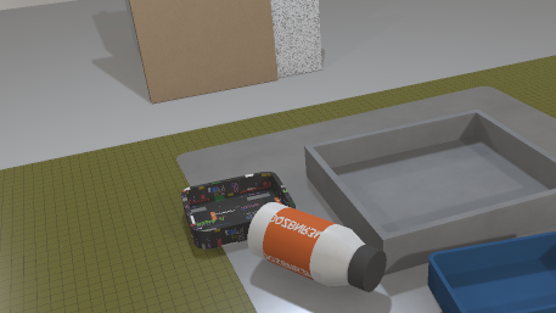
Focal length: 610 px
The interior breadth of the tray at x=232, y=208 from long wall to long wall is 7 cm.
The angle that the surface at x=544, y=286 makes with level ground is 0 deg.
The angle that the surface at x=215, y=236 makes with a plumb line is 1 deg.
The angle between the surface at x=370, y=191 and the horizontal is 0 deg.
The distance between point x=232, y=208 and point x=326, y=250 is 14 cm.
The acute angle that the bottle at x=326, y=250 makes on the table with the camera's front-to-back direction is 47 deg.
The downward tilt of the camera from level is 27 deg.
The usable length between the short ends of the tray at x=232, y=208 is 8 cm.
